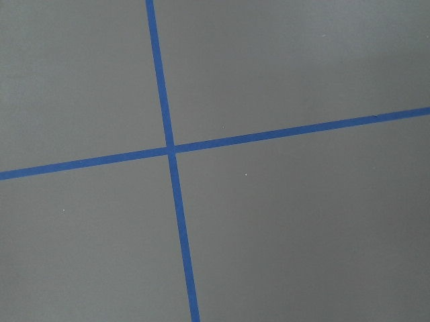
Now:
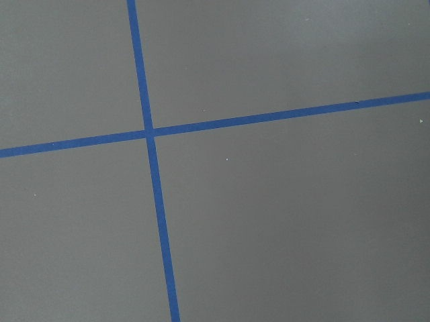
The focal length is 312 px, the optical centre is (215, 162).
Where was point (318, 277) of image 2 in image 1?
[338, 291]
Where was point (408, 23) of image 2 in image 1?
[426, 36]
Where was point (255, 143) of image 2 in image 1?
[273, 158]
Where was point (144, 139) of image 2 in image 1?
[166, 156]
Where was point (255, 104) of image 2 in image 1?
[273, 120]
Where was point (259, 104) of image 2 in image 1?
[277, 120]
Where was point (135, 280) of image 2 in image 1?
[158, 292]
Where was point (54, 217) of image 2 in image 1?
[82, 230]
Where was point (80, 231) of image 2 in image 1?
[106, 245]
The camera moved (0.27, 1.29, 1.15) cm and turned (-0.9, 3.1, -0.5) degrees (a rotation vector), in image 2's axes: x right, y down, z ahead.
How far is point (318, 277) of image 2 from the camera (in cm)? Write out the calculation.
Match in image 1: (338, 291)
Lens distortion: small
Without the rotation = (338, 291) rotated by (0.9, -3.1, 0.5) degrees = (317, 284)
Disparity in y = 284 − 277 = 7 px, too small to triangulate
Depth by eye ≈ 38.7 cm
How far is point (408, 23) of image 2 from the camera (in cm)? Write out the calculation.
Match in image 1: (426, 36)
Lens distortion: small
Without the rotation = (426, 36) rotated by (0.9, -3.1, 0.5) degrees = (405, 36)
Disparity in y = 36 − 23 = 13 px
Pixels from centre = 36 − 162 = -126 px
Depth = (focal length × move down − pixels from centre × move ahead) ÷ disparity = (312 × 1.29 − (-126) × 1.15) ÷ 13 = (402.48 − (-144.9)) ÷ 13 = 547.38 ÷ 13 = 42.1 cm
